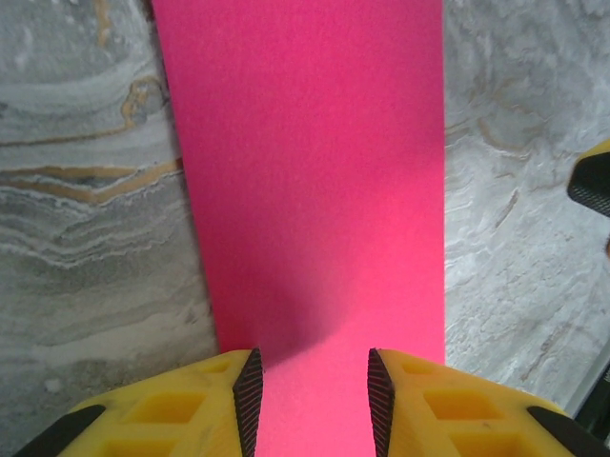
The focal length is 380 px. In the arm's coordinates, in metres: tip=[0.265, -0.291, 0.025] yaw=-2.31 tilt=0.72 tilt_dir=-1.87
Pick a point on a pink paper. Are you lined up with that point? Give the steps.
Pink paper: at (308, 100)
Going straight down, the gripper lands at: (287, 351)
Error right in the image ≈ 0.006 m
Error up in the image ≈ 0.066 m
Image right, in the arm's axes = (cos(yaw), sin(yaw)) = (cos(-2.31), sin(-2.31)) = (-0.674, -0.739)
Image up, in the arm's axes = (-sin(yaw), cos(yaw)) = (0.739, -0.674)
Move = error right · image right + error up · image up = 0.006 · (-0.674, -0.739) + 0.066 · (0.739, -0.674) = (0.045, -0.049) m
Goal = tip + move = (0.265, -0.291) + (0.045, -0.049) = (0.310, -0.340) m
Length of the move = √(0.045² + (-0.049)²) = 0.067 m
Lined up (within 0.02 m)? 0.067 ≥ 0.02, so no
